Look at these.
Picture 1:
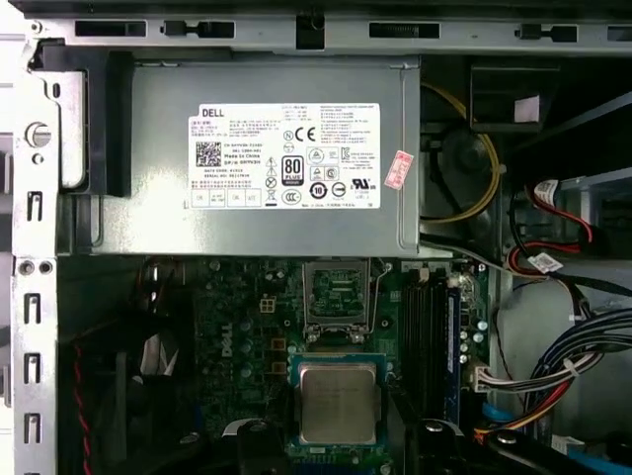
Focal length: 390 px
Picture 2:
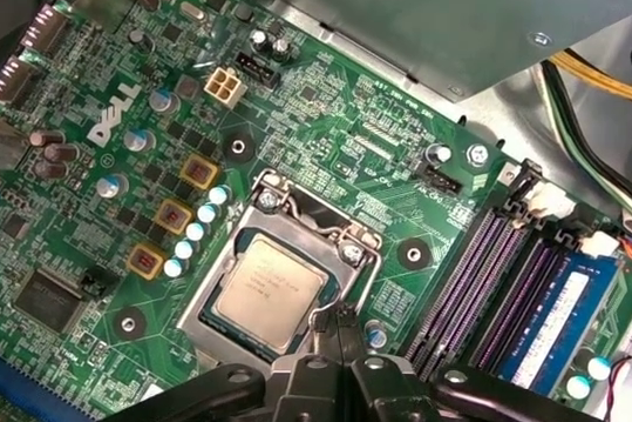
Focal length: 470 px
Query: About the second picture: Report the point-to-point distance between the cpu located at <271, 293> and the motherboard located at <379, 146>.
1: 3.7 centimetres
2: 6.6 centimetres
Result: 2
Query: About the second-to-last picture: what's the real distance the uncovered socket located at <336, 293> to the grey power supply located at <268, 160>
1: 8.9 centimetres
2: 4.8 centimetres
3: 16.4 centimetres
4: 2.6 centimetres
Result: 3
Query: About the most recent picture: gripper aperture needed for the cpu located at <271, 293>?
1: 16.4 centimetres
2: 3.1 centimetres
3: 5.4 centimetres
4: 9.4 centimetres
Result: 2
